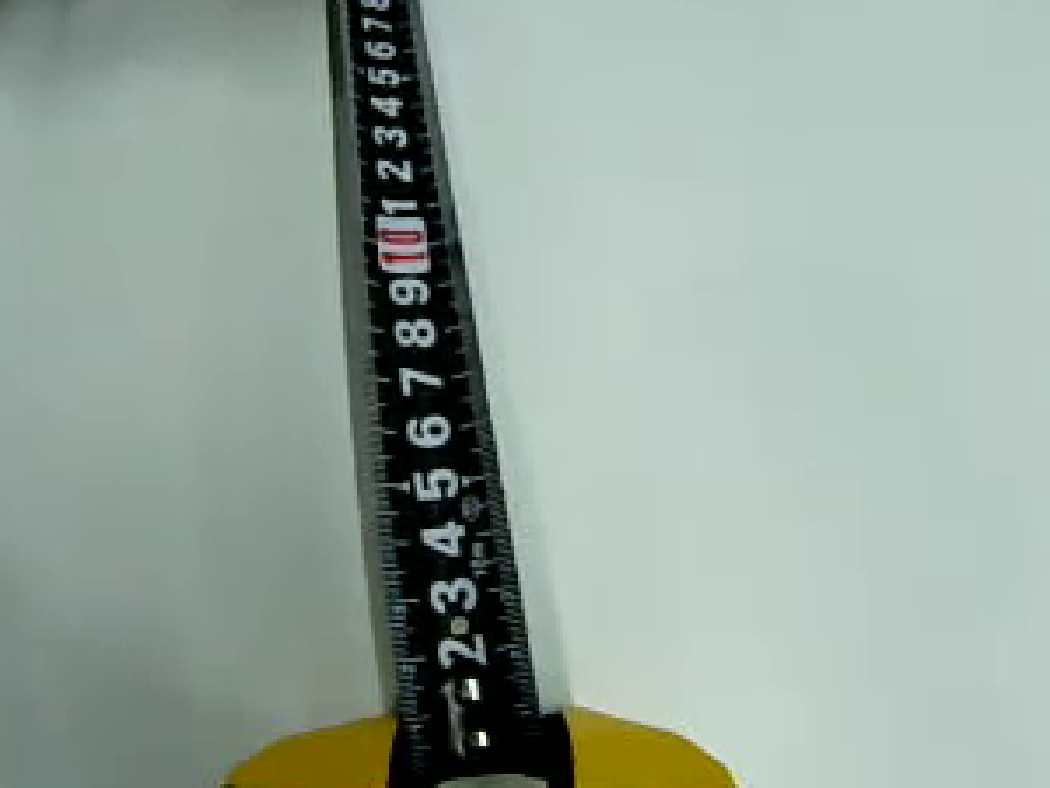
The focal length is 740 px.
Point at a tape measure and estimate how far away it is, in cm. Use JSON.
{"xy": [439, 527], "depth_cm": 11.8}
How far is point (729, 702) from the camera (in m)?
0.13
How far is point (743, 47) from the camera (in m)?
0.19
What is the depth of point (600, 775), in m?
0.08
